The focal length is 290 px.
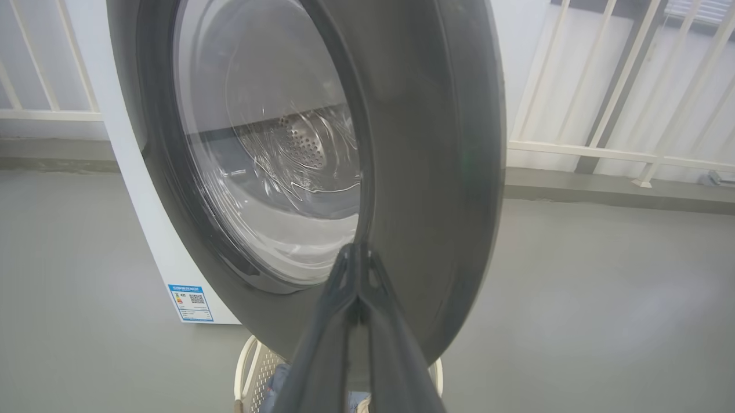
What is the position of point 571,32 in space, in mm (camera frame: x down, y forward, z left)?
(-674, 1072, -792)

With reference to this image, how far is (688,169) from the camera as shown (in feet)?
4.236

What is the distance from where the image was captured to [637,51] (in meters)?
1.077

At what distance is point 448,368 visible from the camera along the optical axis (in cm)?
57.1

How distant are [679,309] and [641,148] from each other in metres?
0.866

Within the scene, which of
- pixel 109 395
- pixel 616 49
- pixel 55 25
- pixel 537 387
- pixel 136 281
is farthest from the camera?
pixel 616 49

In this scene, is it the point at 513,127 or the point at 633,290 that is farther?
the point at 513,127

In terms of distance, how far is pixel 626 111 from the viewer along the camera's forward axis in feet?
3.978

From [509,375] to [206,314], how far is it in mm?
617

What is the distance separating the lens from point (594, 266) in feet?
2.913

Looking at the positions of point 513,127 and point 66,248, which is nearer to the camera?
point 66,248

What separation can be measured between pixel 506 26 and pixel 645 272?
3.195 ft

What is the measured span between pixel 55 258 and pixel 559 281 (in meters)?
1.391

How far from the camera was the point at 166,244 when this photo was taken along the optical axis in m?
0.490

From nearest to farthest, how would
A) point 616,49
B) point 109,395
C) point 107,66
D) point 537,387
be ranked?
point 107,66
point 109,395
point 537,387
point 616,49

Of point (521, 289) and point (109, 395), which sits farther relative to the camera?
point (521, 289)

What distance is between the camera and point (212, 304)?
1.848 feet

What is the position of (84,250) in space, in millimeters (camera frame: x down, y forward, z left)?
(125, 778, 793)

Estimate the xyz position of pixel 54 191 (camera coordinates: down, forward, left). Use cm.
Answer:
(-5.5, 102.8, 118.1)

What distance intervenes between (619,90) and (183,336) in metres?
1.714

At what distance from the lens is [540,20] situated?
1.109 ft

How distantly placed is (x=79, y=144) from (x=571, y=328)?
187.3 cm

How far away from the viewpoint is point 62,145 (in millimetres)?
1153
